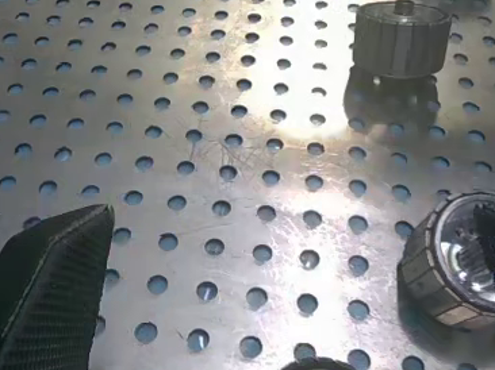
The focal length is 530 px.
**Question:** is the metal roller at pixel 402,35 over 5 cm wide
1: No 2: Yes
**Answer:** 1

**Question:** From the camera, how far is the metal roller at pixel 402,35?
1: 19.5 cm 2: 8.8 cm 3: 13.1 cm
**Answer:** 1

